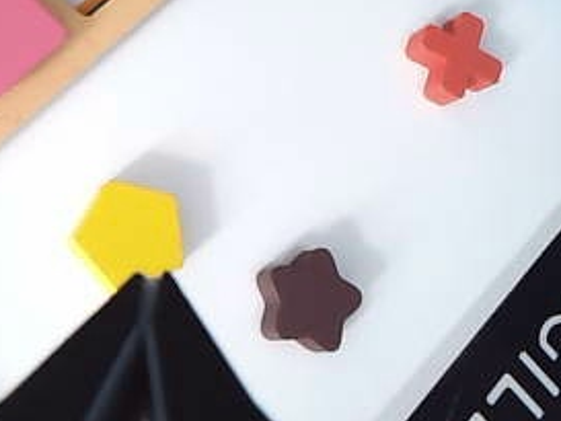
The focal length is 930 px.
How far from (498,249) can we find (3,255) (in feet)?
0.572

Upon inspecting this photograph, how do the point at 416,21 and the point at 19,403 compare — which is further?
the point at 416,21

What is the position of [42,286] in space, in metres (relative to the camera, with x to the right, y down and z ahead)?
(-0.070, 0.022, 0.271)

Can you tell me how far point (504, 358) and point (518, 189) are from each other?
0.241 ft

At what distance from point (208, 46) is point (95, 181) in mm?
60

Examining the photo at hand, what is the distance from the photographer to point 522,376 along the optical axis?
384 mm

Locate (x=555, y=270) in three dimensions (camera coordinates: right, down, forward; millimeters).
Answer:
(112, 24, 397)

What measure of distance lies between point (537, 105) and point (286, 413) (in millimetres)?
152

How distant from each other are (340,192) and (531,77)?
0.313 ft

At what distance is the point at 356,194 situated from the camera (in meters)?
0.320

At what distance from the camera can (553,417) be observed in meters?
0.388

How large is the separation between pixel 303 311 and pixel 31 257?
85 millimetres

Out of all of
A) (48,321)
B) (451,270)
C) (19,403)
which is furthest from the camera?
(451,270)

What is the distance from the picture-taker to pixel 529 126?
355 mm

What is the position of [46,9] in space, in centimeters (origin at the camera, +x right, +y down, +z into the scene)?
(-6.8, -5.8, 26.3)

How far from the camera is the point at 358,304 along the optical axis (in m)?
0.301

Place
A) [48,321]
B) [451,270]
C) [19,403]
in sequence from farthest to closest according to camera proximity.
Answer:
[451,270] → [48,321] → [19,403]

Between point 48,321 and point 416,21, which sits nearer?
point 48,321

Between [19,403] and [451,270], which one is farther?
[451,270]

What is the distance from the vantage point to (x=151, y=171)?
290 millimetres

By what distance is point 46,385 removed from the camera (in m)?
0.088

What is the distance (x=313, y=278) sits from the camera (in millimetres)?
296

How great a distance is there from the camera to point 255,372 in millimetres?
296
